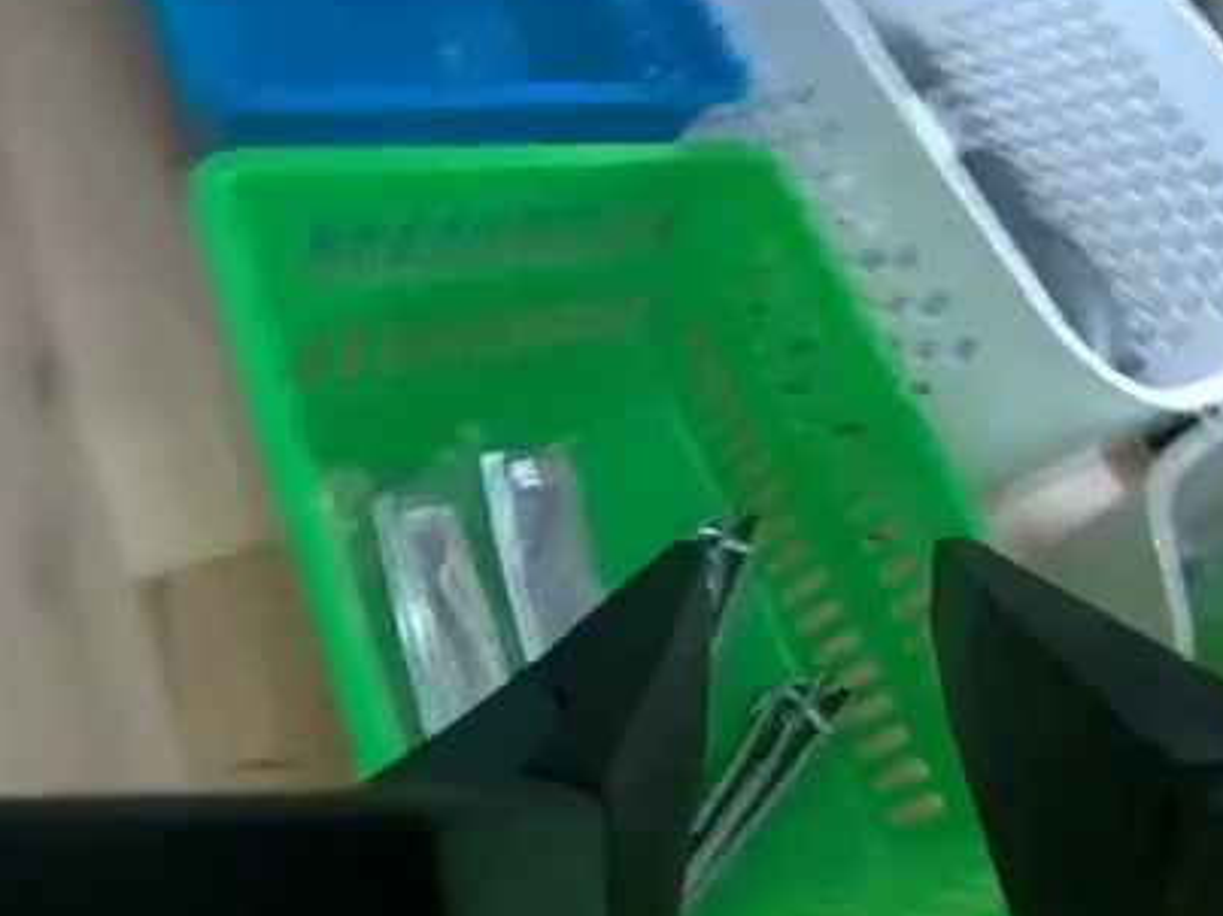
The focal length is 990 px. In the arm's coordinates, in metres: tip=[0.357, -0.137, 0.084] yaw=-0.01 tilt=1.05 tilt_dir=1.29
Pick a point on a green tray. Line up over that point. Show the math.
Green tray: at (268, 222)
Where the gripper would land: (580, 785)
Offset right in the picture ≈ -0.074 m
Offset up in the picture ≈ 0.064 m
Picture right, in the arm's axes = (cos(yaw), sin(yaw)) = (cos(-0.01), sin(-0.01)) = (1.000, -0.010)
Picture up, in the arm's axes = (-sin(yaw), cos(yaw)) = (0.010, 1.000)
Move = offset right × picture right + offset up × picture up = -0.074 × (1.000, -0.010) + 0.064 × (0.010, 1.000) = (-0.073, 0.065) m
Target = tip + move = (0.357, -0.137) + (-0.073, 0.065) = (0.284, -0.072) m
Distance to move = √((-0.073)² + 0.065²) = 0.098 m
Already lined up (within 0.02 m)? 0.098 ≥ 0.02, so no
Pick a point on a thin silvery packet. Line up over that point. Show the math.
Thin silvery packet: at (769, 762)
Where the gripper would land: (580, 785)
Offset right in the picture ≈ 0.035 m
Offset up in the picture ≈ 0.006 m
Picture right, in the arm's axes = (cos(yaw), sin(yaw)) = (cos(-0.01), sin(-0.01)) = (1.000, -0.010)
Picture up, in the arm's axes = (-sin(yaw), cos(yaw)) = (0.010, 1.000)
Move = offset right × picture right + offset up × picture up = 0.035 × (1.000, -0.010) + 0.006 × (0.010, 1.000) = (0.035, 0.006) m
Target = tip + move = (0.357, -0.137) + (0.035, 0.006) = (0.392, -0.131) m
Distance to move = √(0.035² + 0.006²) = 0.036 m
Already lined up (within 0.02 m)? 0.036 ≥ 0.02, so no
